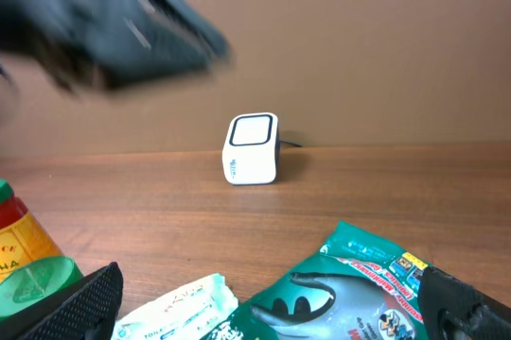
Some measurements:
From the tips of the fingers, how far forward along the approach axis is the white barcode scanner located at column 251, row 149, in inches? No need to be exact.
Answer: 16
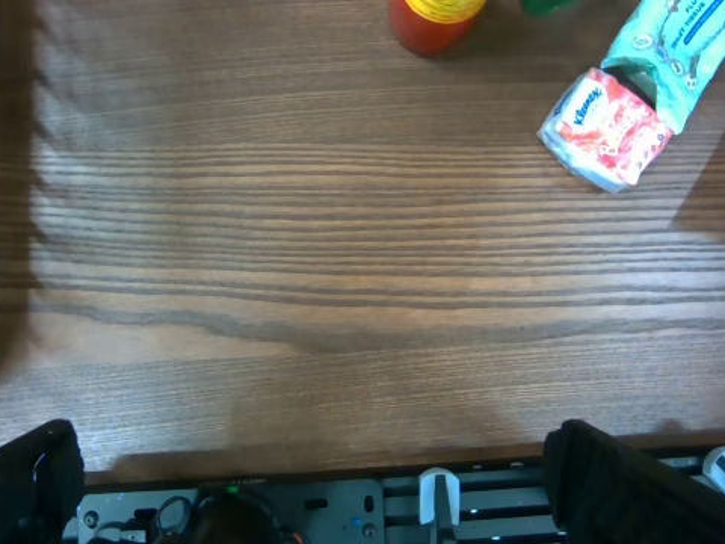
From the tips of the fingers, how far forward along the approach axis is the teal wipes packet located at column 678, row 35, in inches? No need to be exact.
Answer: 12
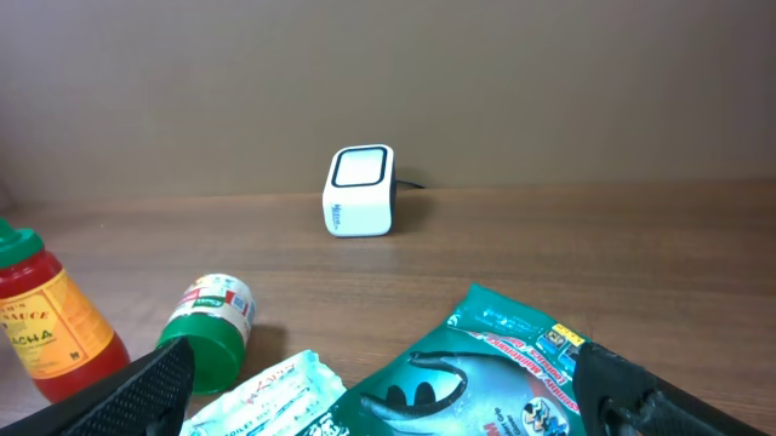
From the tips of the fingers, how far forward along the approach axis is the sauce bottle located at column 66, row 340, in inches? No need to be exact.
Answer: 6
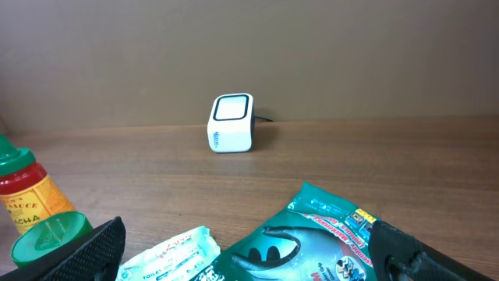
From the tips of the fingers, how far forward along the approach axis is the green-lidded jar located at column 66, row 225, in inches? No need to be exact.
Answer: 5
